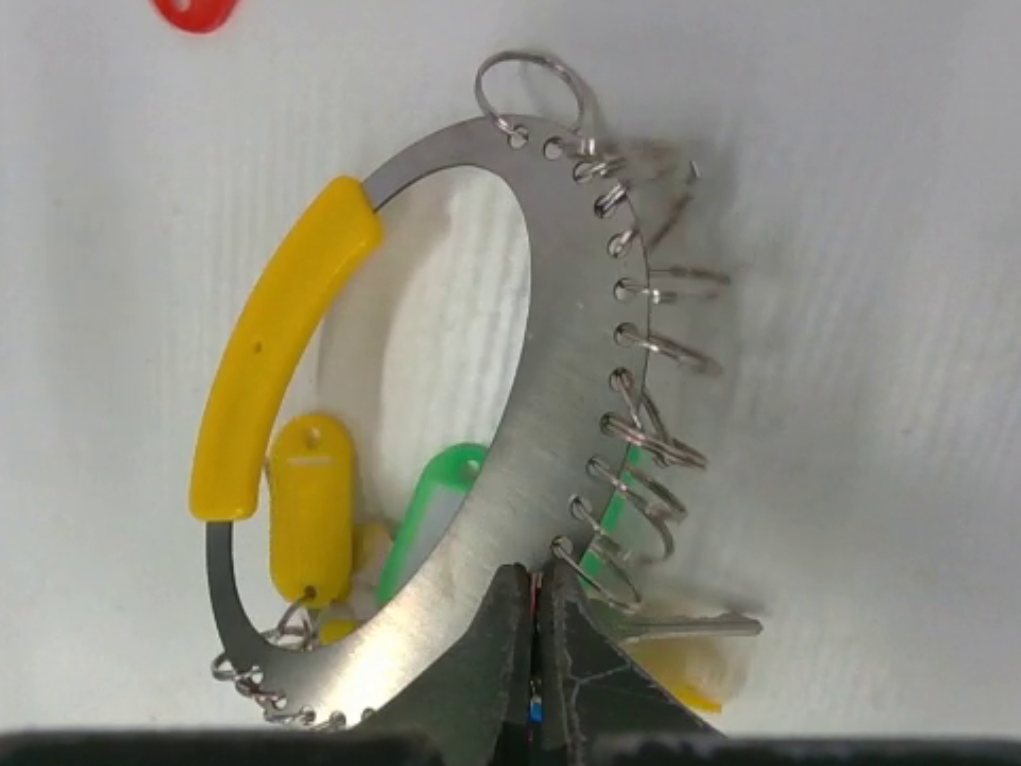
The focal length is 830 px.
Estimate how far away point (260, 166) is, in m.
0.192
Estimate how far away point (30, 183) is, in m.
0.215
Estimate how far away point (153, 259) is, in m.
0.210
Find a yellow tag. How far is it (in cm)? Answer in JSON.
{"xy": [310, 463], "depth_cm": 19.2}
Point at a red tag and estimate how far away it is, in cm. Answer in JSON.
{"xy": [179, 11], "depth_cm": 18.5}
